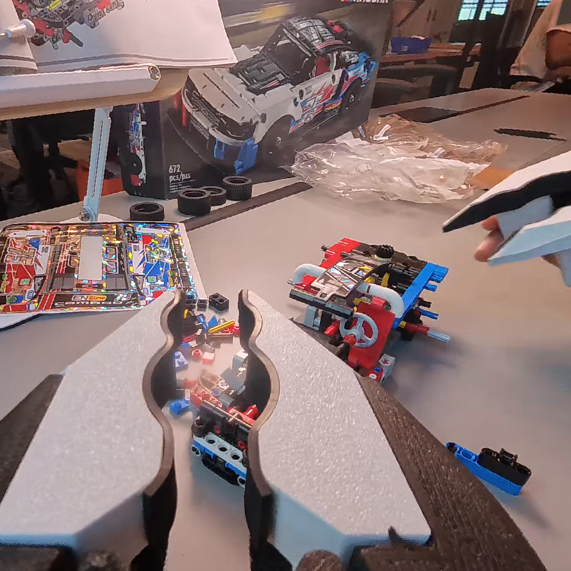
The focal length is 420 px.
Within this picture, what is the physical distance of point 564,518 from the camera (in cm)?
22.9

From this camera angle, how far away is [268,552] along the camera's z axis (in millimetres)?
183

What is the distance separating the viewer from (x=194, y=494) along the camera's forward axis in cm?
20.4

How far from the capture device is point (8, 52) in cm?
27.4

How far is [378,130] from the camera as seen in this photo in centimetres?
76.5

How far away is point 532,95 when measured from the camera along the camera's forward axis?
5.149 feet

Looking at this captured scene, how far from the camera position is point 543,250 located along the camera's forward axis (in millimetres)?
291

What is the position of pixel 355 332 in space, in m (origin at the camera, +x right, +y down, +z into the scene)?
(0.037, 0.031, 0.264)

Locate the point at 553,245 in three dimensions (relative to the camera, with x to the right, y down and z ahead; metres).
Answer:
(0.152, -0.019, 0.290)

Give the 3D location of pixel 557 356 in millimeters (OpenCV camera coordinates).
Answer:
(198, 58, 359)

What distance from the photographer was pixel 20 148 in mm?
1922

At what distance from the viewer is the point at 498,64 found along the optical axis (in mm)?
2856

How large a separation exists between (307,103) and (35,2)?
43.2 centimetres
